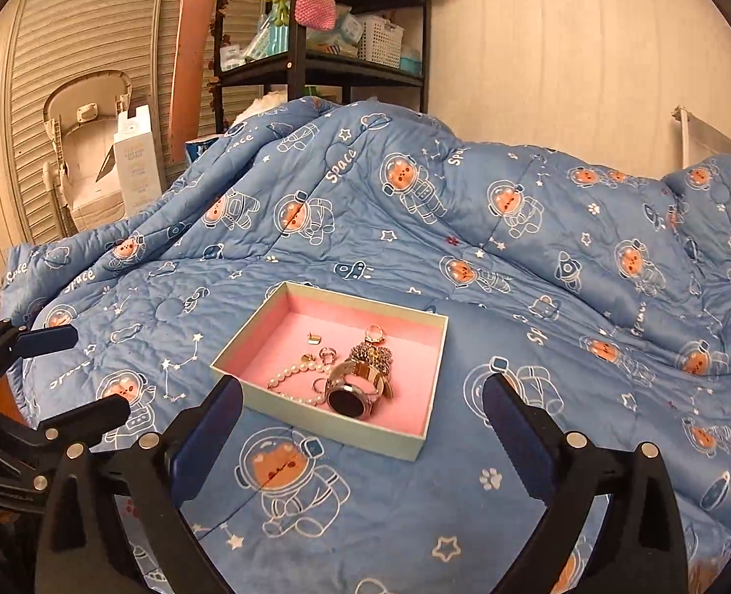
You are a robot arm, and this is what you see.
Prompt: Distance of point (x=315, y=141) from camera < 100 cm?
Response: Yes.

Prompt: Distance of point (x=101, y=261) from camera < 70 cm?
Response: Yes.

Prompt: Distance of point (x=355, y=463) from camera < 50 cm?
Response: Yes.

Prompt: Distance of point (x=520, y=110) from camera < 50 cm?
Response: No.

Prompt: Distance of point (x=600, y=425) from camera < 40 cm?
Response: Yes.

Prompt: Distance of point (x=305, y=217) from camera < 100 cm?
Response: Yes.

